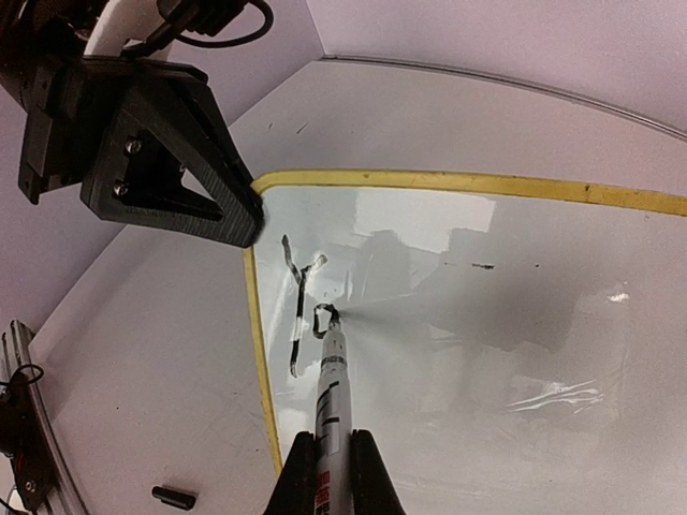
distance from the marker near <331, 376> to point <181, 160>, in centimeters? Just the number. 9.7
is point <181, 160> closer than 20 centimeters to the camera yes
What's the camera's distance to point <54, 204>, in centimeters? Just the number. 42.1
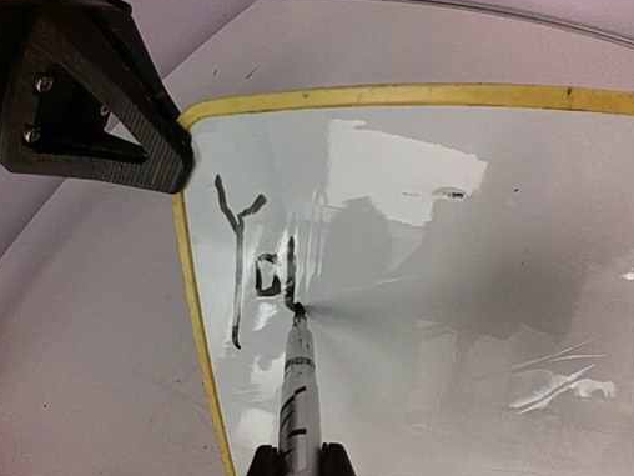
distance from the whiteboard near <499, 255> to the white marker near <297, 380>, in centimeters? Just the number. 6.5
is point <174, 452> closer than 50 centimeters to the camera yes
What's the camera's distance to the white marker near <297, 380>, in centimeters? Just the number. 11.1
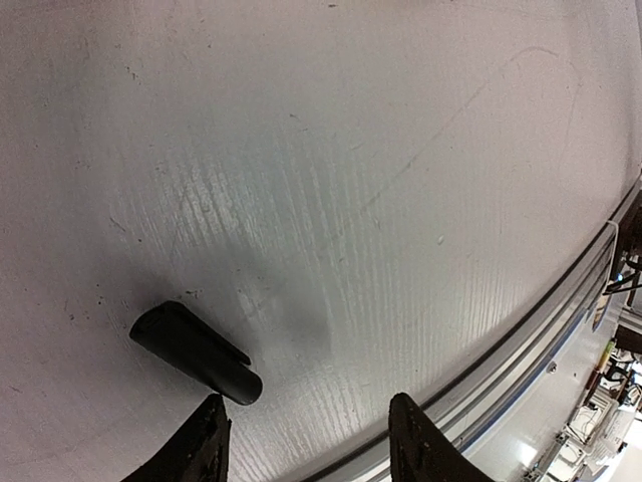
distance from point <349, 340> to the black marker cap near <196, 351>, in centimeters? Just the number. 5.7
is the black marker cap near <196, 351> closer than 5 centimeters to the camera no
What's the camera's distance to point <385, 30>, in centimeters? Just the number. 9.3
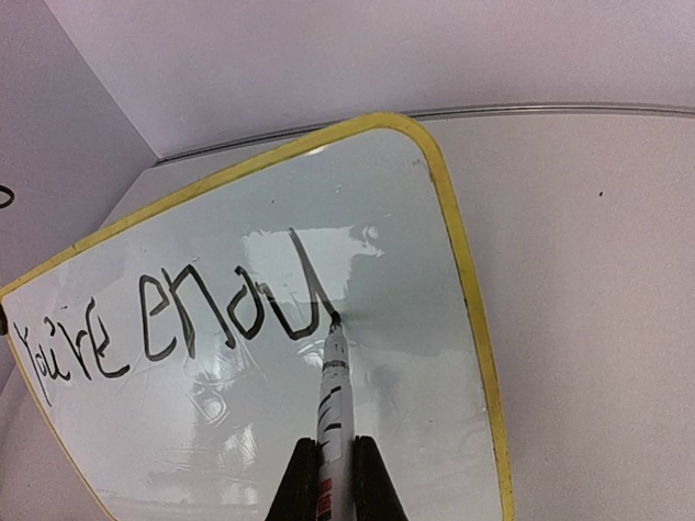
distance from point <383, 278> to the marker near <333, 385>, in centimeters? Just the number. 4.3
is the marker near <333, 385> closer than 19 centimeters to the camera yes
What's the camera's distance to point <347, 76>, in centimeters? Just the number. 50.0
